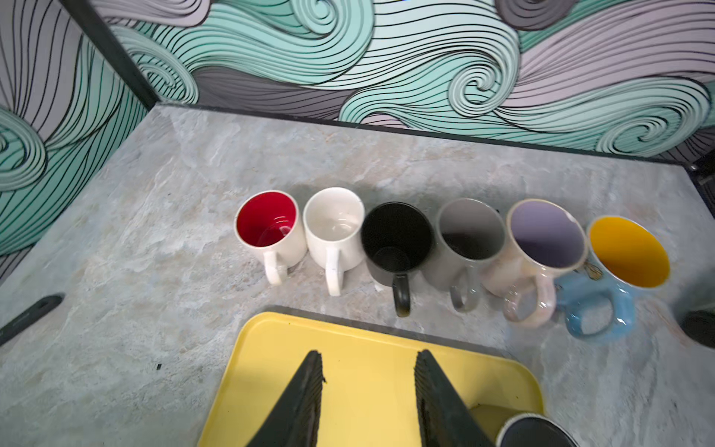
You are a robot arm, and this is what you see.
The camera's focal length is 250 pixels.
Answer left or right: which side of the hand is the tapered black mug located at column 396, row 233 on in the photo?
right

For the gripper to line itself up with the plain grey mug located at column 470, row 230, does it need to move left or right?
right

